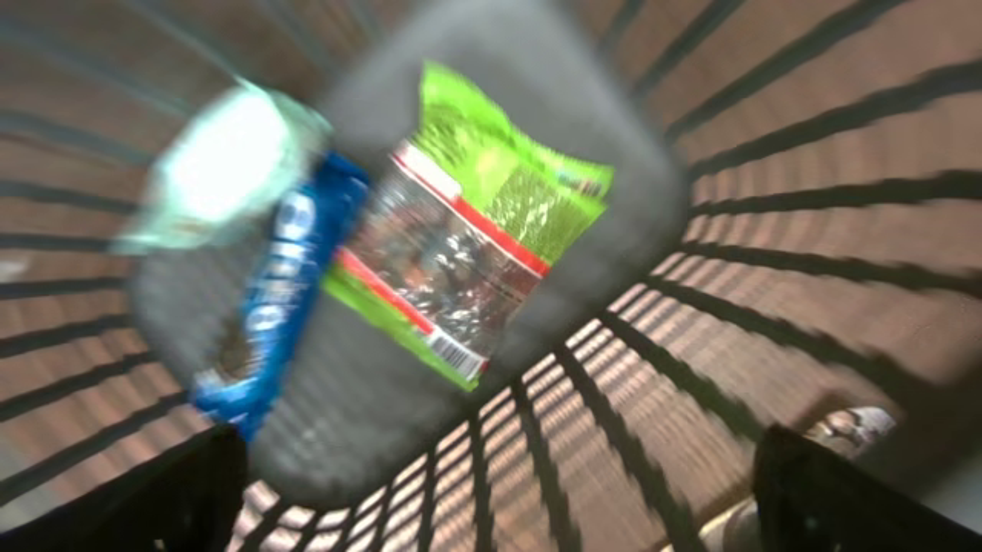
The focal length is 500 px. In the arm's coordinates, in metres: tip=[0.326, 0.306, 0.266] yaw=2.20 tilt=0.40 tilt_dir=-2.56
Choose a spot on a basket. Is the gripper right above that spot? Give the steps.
Basket: pixel (830, 200)
Spot straight below the gripper: (484, 311)
Offset right in the image ≈ 0.144 m
Offset up in the image ≈ 0.061 m
Image right, in the arm's axes = (cos(yaw), sin(yaw)) = (cos(2.20), sin(2.20)) = (-0.589, 0.808)
Image up, in the arm's axes = (-sin(yaw), cos(yaw)) = (-0.808, -0.589)
Move = offset right × image right + offset up × image up = 0.144 × (-0.589, 0.808) + 0.061 × (-0.808, -0.589) = (-0.134, 0.080) m
New position = tip + move = (0.326, 0.306) + (-0.134, 0.080) = (0.192, 0.386) m
Length of the move = √((-0.134)² + 0.080²) = 0.156 m
Lined up (within 0.02 m)? 0.156 ≥ 0.02, so no
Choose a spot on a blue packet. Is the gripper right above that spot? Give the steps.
Blue packet: pixel (270, 307)
Spot straight below the gripper: (484, 311)
Offset right in the image ≈ -0.130 m
Offset up in the image ≈ 0.002 m
Image right, in the arm's axes = (cos(yaw), sin(yaw)) = (cos(2.20), sin(2.20)) = (-0.589, 0.808)
Image up, in the arm's axes = (-sin(yaw), cos(yaw)) = (-0.808, -0.589)
Move = offset right × image right + offset up × image up = -0.130 × (-0.589, 0.808) + 0.002 × (-0.808, -0.589) = (0.075, -0.106) m
New position = tip + move = (0.326, 0.306) + (0.075, -0.106) = (0.401, 0.200) m
Length of the move = √(0.075² + (-0.106)²) = 0.130 m
Lined up (within 0.02 m)? 0.130 ≥ 0.02, so no
